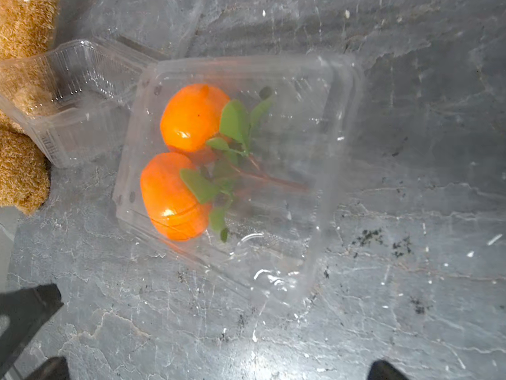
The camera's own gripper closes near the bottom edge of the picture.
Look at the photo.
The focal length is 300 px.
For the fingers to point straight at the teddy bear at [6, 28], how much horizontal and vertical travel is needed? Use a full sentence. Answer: To aim the arm at the teddy bear at [6, 28], jog it 26.3 centimeters to the left and 9.7 centimeters up.
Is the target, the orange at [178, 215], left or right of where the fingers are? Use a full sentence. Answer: To center on the orange at [178, 215], the arm must translate left.
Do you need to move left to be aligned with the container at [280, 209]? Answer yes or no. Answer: no
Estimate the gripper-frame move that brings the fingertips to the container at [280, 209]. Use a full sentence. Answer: The fingertips will meet the container at [280, 209] after a gripper-frame move of 4.4 centimeters to the right, 2.3 centimeters down and 14.5 centimeters forward.
